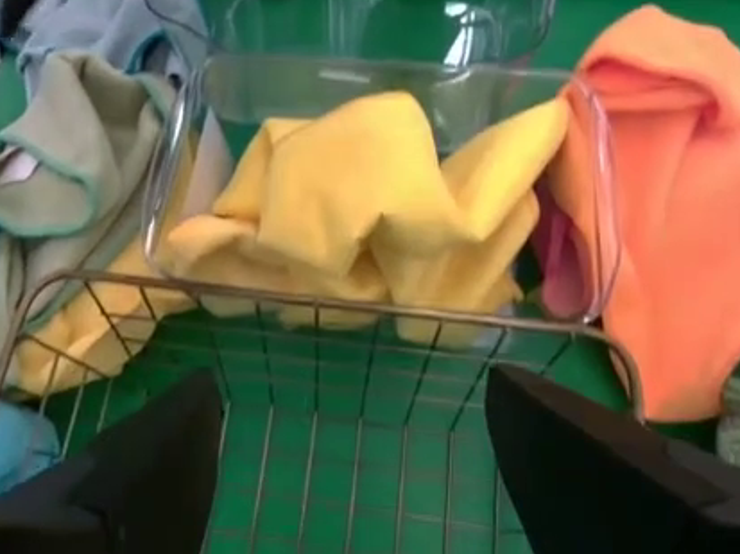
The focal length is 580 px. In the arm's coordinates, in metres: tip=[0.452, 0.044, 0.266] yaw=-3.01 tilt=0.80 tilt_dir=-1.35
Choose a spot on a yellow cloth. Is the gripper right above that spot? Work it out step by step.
Yellow cloth: pixel (343, 221)
Going straight down, the gripper lands at: (351, 521)
Error right in the image ~ 0.000 m
Error up in the image ~ 0.130 m
Image right, in the arm's axes = (cos(yaw), sin(yaw)) = (cos(-3.01), sin(-3.01)) = (-0.991, -0.131)
Image up, in the arm's axes = (-sin(yaw), cos(yaw)) = (0.131, -0.991)
Move = error right * image right + error up * image up = 0.000 * (-0.991, -0.131) + 0.130 * (0.131, -0.991) = (0.017, -0.129) m
Target = tip + move = (0.452, 0.044) + (0.017, -0.129) = (0.469, -0.085) m
Length of the move = sqrt(0.017**2 + (-0.129)**2) = 0.130 m
Lined up (within 0.02 m)? 0.130 >= 0.02, so no
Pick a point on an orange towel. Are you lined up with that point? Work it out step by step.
Orange towel: pixel (721, 153)
Going straight down, the gripper lands at: (351, 521)
Error right in the image ~ 0.238 m
Error up in the image ~ 0.211 m
Image right, in the arm's axes = (cos(yaw), sin(yaw)) = (cos(-3.01), sin(-3.01)) = (-0.991, -0.131)
Image up, in the arm's axes = (-sin(yaw), cos(yaw)) = (0.131, -0.991)
Move = error right * image right + error up * image up = 0.238 * (-0.991, -0.131) + 0.211 * (0.131, -0.991) = (-0.208, -0.240) m
Target = tip + move = (0.452, 0.044) + (-0.208, -0.240) = (0.244, -0.196) m
Length of the move = sqrt((-0.208)**2 + (-0.240)**2) = 0.318 m
Lined up (within 0.02 m)? 0.318 >= 0.02, so no
